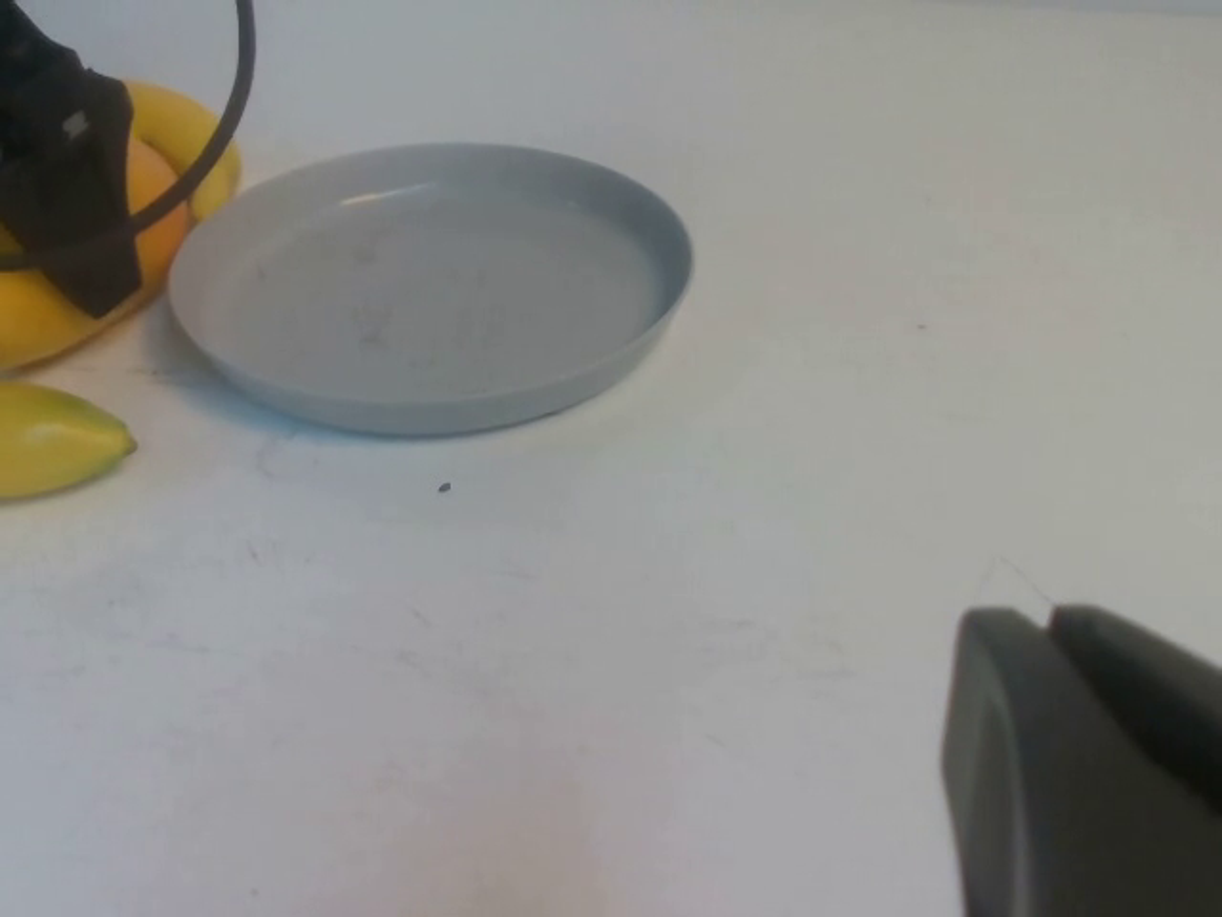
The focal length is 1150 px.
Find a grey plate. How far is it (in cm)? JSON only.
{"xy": [592, 356], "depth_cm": 42.5}
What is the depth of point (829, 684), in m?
0.312
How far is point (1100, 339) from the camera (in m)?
0.443
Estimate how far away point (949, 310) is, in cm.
45.9
